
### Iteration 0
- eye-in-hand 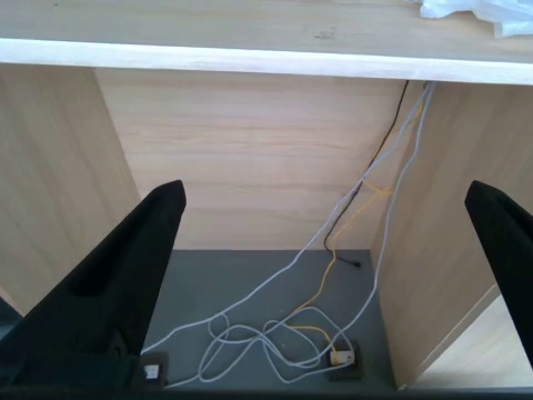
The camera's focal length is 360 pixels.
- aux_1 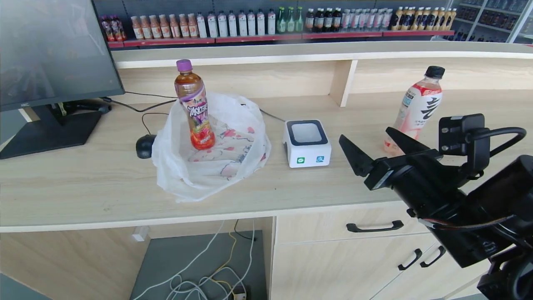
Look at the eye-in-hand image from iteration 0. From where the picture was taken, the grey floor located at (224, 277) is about 1194 millimetres away.
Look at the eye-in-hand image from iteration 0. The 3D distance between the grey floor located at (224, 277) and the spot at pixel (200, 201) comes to 267 millimetres.

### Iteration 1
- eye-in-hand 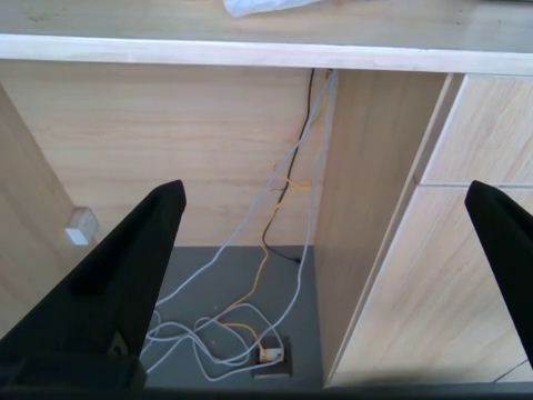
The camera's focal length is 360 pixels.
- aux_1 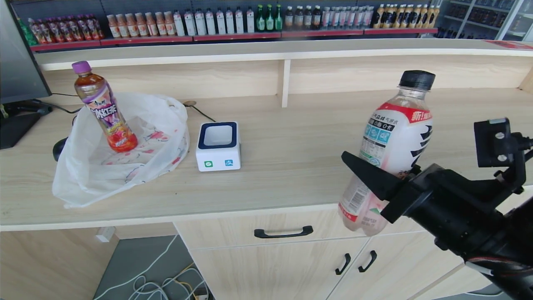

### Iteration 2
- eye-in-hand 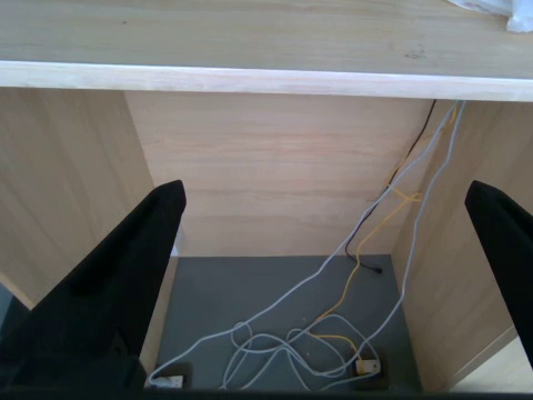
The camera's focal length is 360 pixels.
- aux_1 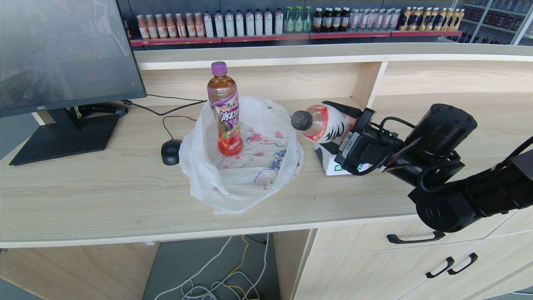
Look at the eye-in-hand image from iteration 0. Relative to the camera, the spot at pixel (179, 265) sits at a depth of 1223 millimetres.
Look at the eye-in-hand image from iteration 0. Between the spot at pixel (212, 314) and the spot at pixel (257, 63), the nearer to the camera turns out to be the spot at pixel (257, 63).
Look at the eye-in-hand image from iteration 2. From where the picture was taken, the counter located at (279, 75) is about 266 millimetres away.
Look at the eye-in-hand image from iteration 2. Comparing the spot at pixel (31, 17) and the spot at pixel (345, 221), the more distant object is the spot at pixel (345, 221).
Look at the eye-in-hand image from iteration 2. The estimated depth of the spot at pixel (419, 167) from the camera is 917 millimetres.
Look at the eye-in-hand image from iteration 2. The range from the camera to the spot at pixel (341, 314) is 1098 millimetres.
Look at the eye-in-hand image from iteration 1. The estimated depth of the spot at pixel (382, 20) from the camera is 312 millimetres.
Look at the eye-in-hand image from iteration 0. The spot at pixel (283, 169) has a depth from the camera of 1001 millimetres.
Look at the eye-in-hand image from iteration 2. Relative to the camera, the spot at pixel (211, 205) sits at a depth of 1067 millimetres.
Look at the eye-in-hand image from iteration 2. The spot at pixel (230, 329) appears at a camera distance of 1084 millimetres.
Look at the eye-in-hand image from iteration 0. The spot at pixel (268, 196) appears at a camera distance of 1083 millimetres.
